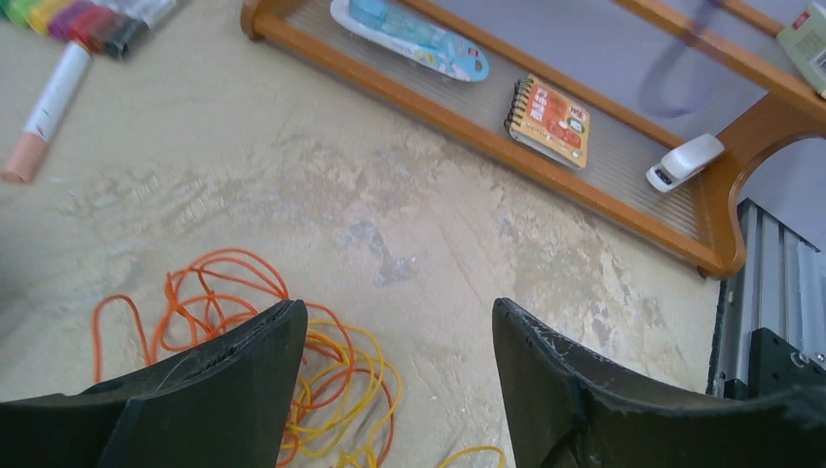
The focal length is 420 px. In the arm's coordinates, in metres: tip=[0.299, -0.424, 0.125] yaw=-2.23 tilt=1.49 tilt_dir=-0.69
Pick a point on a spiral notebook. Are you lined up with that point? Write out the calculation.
Spiral notebook: at (548, 121)
Spot straight below the gripper: (342, 399)
Error right in the picture ≈ 0.166 m
Error up in the picture ≈ 0.267 m
Picture right, in the arm's axes = (cos(yaw), sin(yaw)) = (cos(-2.23), sin(-2.23)) = (-0.612, -0.790)
Picture up, in the arm's axes = (-sin(yaw), cos(yaw)) = (0.790, -0.612)
Move = error right * picture right + error up * picture up = 0.166 * (-0.612, -0.790) + 0.267 * (0.790, -0.612) = (0.109, -0.295) m
Target = tip + move = (0.299, -0.424) + (0.109, -0.295) = (0.408, -0.719) m
Length of the move = sqrt(0.109^2 + (-0.295)^2) = 0.314 m
Lined up (within 0.02 m)? 0.314 >= 0.02, so no
